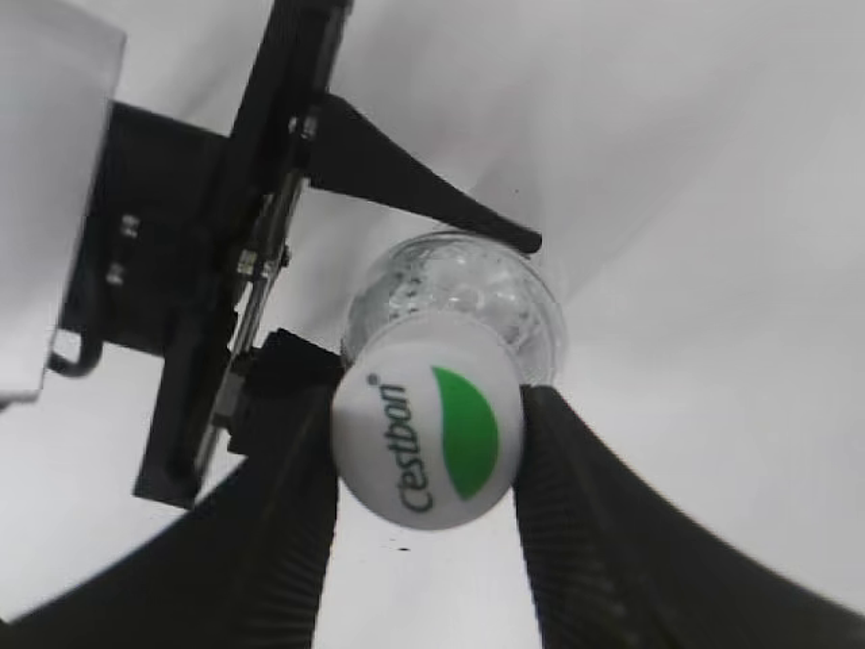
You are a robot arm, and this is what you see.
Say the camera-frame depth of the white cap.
0.10 metres
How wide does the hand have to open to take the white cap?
0.03 metres
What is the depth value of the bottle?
0.11 metres
